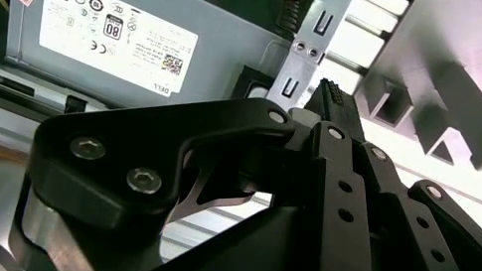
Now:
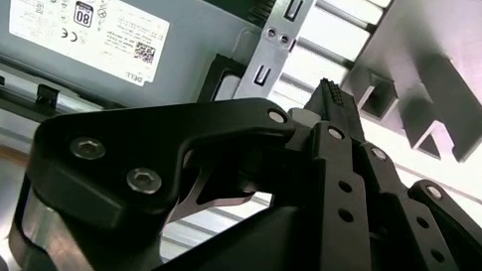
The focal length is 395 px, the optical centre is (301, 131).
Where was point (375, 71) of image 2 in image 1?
[389, 78]
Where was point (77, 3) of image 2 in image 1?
[107, 16]
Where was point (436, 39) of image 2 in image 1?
[450, 46]
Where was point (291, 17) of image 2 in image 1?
[321, 31]
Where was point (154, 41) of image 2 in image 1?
[182, 53]
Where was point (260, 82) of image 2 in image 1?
[288, 94]
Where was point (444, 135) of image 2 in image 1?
[458, 142]
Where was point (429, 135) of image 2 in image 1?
[442, 141]
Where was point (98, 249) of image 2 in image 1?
on the gripper
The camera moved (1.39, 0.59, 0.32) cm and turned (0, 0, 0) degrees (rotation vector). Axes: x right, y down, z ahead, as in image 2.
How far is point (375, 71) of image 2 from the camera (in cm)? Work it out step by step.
In image 1: (389, 78)
Lens distortion: small
With the camera's turn undone = (389, 78) rotated by (0, 0, 0) degrees = (389, 78)
Parallax in x = 389 - 375 = 14 px
Pixels from centre = 389 - 301 = 88 px
Depth = (focal length × move right - pixels from centre × move ahead) / parallax = (395 × 1.39 - 88 × 0.32) / 14 = (549.05 - 28.16) / 14 = 520.89 / 14 = 37.2 cm
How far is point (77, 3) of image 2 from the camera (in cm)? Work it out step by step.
In image 1: (107, 16)
Lens distortion: small
With the camera's turn undone = (107, 16) rotated by (0, 0, 0) degrees = (107, 16)
Parallax in x = 107 - 77 = 30 px
Pixels from centre = 107 - 301 = -194 px
Depth = (focal length × move right - pixels from centre × move ahead) / parallax = (395 × 1.39 - (-194) × 0.32) / 30 = (549.05 - (-62.08)) / 30 = 611.13 / 30 = 20.4 cm
